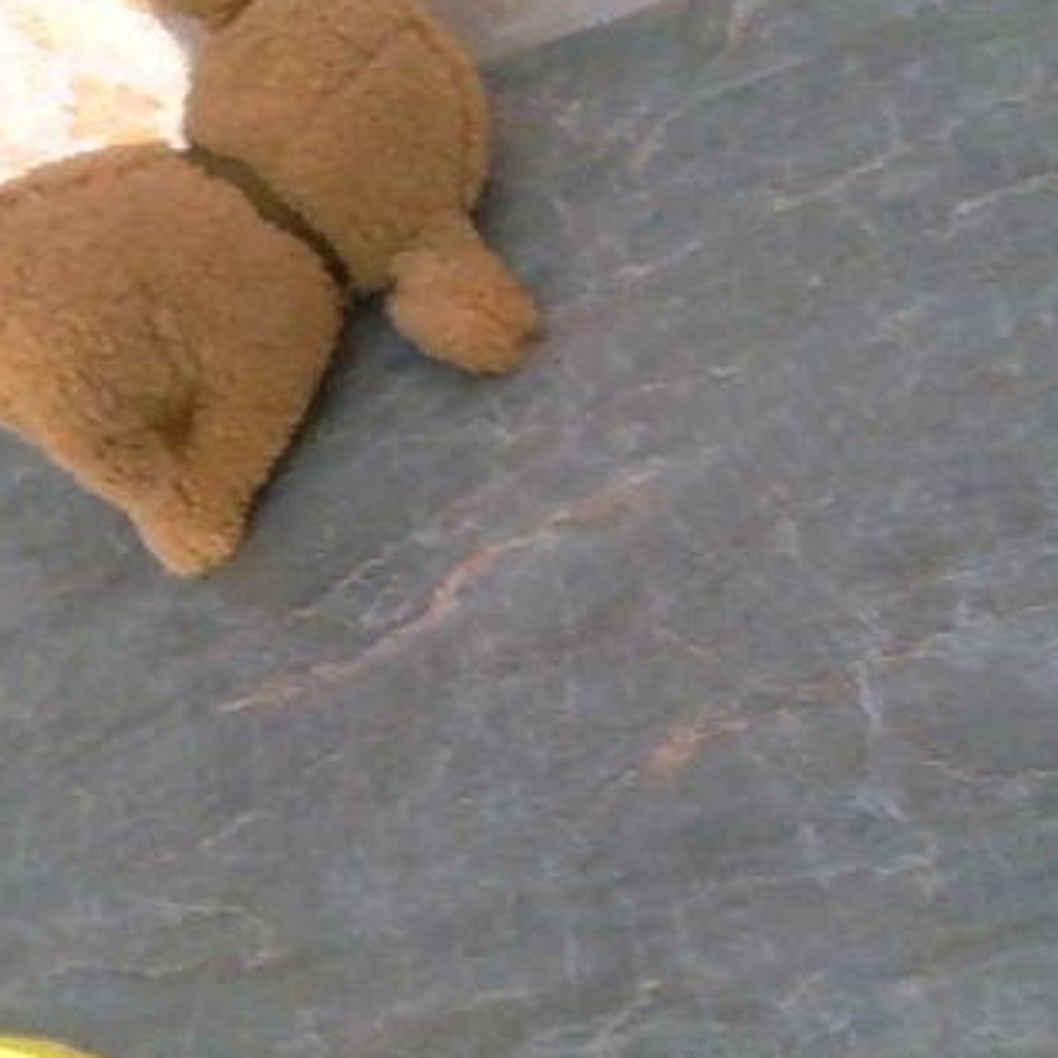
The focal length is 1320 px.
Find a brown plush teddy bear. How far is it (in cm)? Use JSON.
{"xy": [136, 301], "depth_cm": 45.9}
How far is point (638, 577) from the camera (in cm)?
44.0
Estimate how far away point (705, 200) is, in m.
0.50
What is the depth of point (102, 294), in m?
0.45
